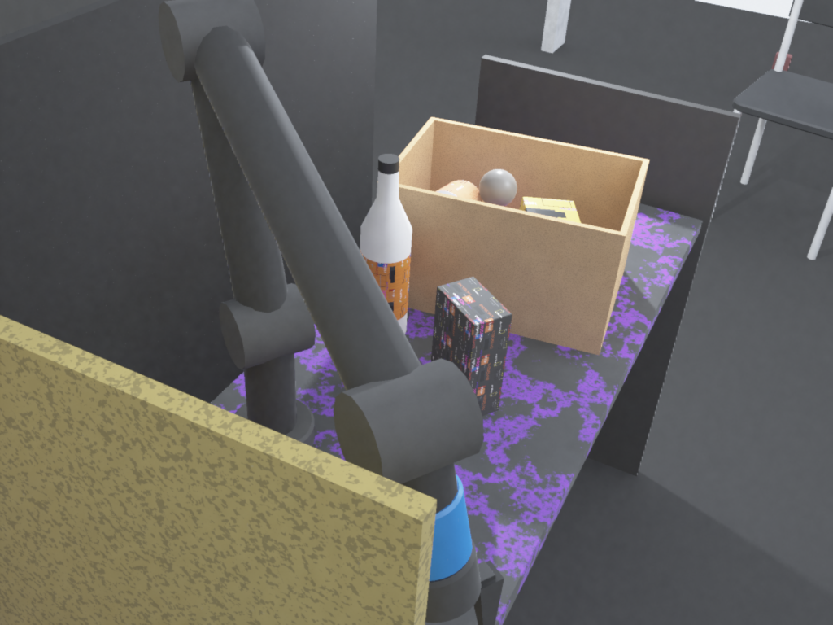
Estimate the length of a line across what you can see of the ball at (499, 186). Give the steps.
Actual size: about 6.1 cm
Edge pixels: (479, 183), (516, 190)
Apparent size = sqrt((516 - 479)^2 + (190 - 183)^2) = 38 px
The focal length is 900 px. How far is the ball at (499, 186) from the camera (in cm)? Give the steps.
Depth = focal length * actual size / apparent size = 900 * 6.1 / 38 = 144.5 cm
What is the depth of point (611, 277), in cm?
133.1
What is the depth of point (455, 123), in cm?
155.8
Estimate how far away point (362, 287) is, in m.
0.77
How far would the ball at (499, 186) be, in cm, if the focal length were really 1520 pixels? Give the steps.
Depth = focal length * actual size / apparent size = 1520 * 6.1 / 38 = 244.0 cm
